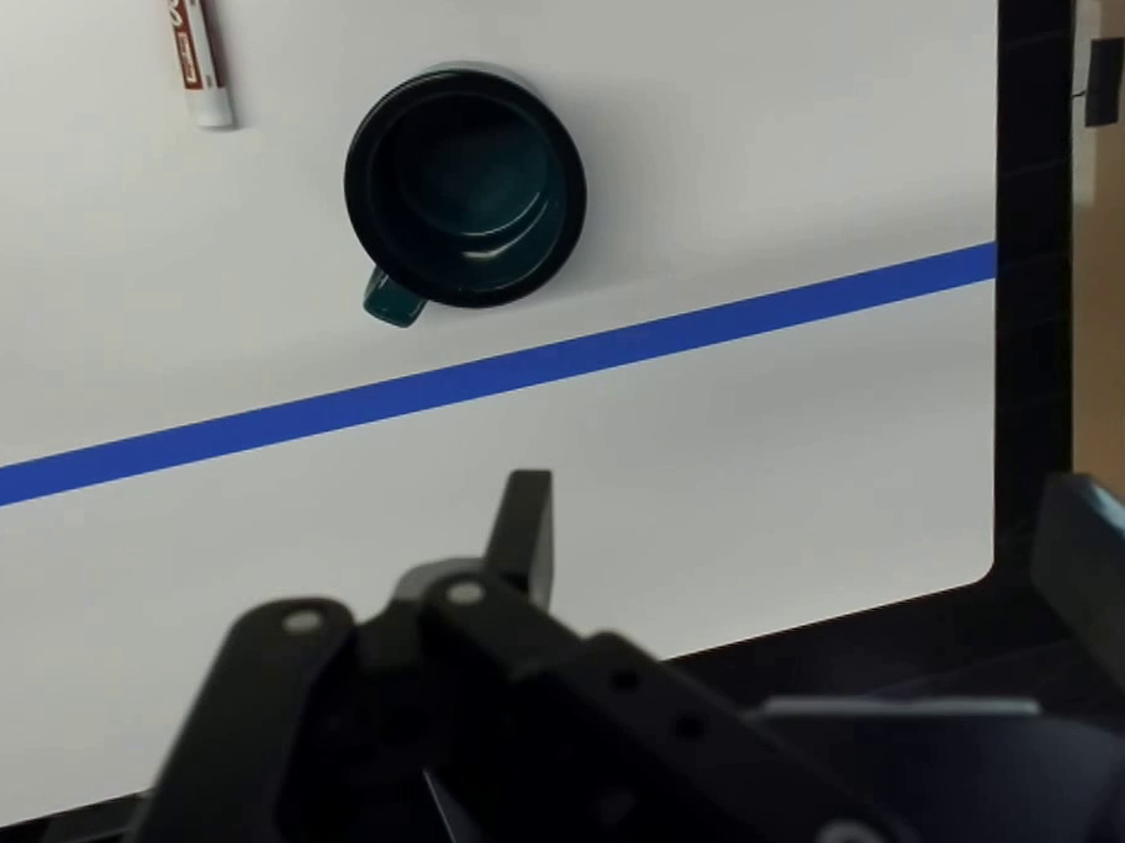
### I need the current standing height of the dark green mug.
8.9 cm

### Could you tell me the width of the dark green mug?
10.2 cm

